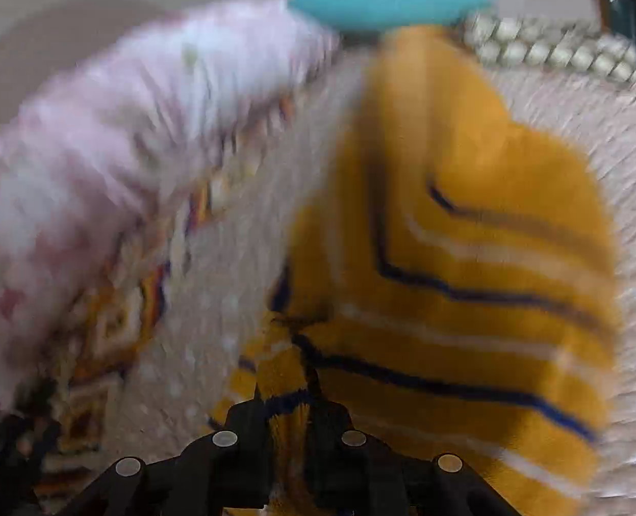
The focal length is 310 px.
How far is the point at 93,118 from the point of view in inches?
11.88

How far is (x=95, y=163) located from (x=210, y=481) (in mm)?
411

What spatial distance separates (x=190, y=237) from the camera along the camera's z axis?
0.334m

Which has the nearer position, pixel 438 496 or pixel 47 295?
pixel 438 496

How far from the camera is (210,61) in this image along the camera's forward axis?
1.306 feet

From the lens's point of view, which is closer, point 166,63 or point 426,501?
point 426,501

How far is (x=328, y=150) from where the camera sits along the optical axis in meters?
0.365

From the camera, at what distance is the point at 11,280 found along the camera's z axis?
0.882 ft

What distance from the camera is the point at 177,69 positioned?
1.201ft

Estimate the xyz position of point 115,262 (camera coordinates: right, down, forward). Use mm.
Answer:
(-285, -1, 380)

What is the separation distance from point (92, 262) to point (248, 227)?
0.277 m

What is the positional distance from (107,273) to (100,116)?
22.2cm

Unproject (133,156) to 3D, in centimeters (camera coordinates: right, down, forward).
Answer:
(-24.0, -14.5, 35.5)

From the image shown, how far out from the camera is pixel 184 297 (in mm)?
272

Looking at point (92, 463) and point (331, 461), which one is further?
point (92, 463)

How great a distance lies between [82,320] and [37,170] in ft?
0.727

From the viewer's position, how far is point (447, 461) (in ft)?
0.207

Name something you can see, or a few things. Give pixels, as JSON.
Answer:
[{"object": "yellow striped garment", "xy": [466, 271]}]
